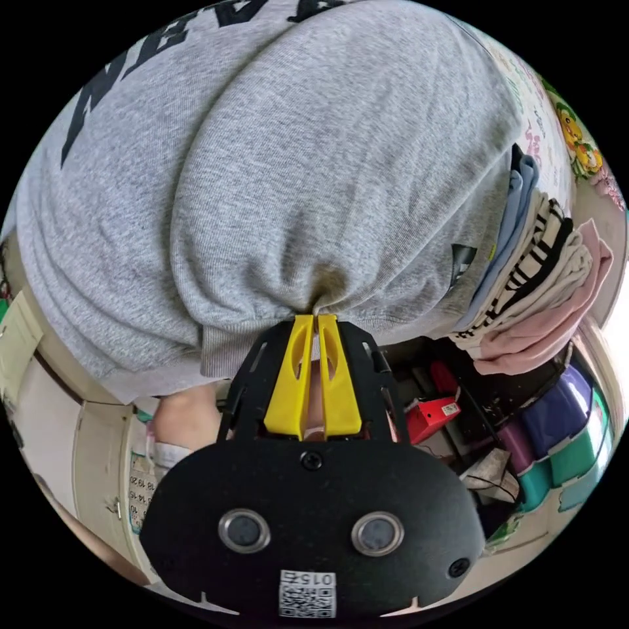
Need depth of the spot at pixel (341,383) from the camera.
Answer:
74 mm
What depth would a depth sensor at the camera report for the spot at pixel (196,367)?
Answer:
192 mm
Could you check which is nearer to the camera, the spot at pixel (259,381) or the spot at pixel (341,193)?
Answer:
the spot at pixel (259,381)
